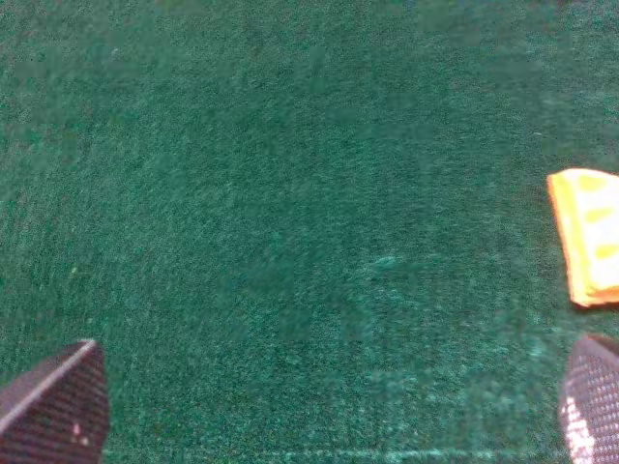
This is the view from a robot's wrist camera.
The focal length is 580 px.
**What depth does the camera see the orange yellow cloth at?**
Its depth is about 0.360 meters.

